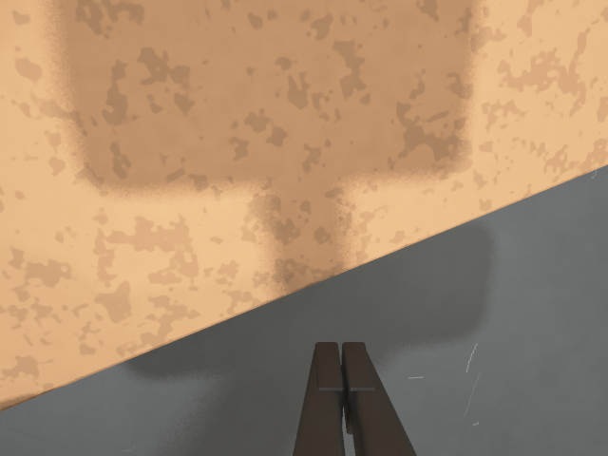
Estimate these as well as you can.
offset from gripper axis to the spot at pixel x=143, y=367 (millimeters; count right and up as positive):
[-67, -29]
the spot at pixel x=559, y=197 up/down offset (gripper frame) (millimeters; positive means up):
+22
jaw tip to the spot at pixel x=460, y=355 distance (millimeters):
95
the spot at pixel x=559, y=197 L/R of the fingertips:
right
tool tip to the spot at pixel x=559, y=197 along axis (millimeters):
72
